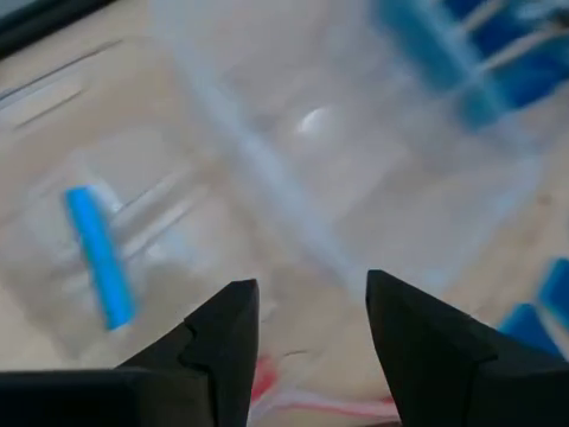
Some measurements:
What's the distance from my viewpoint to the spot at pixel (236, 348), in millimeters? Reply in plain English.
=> Roughly 76 millimeters from the viewpoint.
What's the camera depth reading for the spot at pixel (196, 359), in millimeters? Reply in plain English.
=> Looks like 60 millimeters.
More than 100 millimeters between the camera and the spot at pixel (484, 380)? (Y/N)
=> N
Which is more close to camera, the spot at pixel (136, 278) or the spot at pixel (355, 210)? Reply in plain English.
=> It's the spot at pixel (136, 278).
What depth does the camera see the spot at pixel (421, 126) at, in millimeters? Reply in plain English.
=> Maybe 455 millimeters.
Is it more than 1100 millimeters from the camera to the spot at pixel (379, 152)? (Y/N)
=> N
